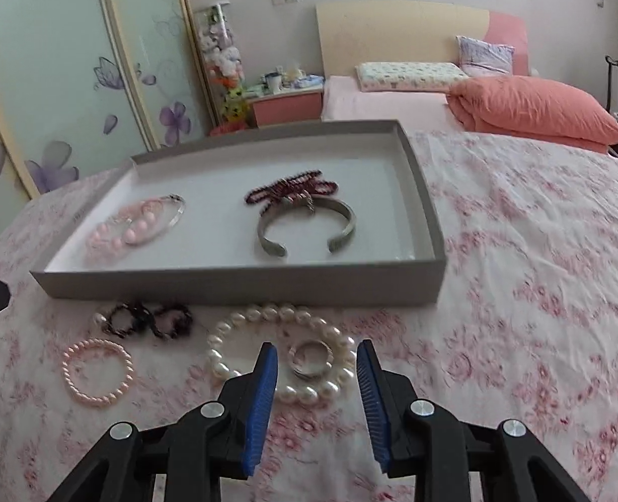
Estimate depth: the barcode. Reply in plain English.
This image doesn't seem to have a barcode in it.

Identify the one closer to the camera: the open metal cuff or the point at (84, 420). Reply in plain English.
Of the open metal cuff and the point at (84, 420), the shallower in depth is the point at (84, 420).

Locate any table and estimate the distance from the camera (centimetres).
(545, 298), 14.6 cm

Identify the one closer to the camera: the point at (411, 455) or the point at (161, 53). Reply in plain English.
Of the point at (411, 455) and the point at (161, 53), the camera is closer to the point at (411, 455).

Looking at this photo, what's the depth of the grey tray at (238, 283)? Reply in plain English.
The estimated depth of the grey tray at (238, 283) from the camera is 16.0 cm.

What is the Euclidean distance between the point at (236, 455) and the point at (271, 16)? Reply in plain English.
The estimated distance from the point at (271, 16) to the point at (236, 455) is 231.1 cm.

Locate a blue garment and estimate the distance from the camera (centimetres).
I don't see a blue garment.

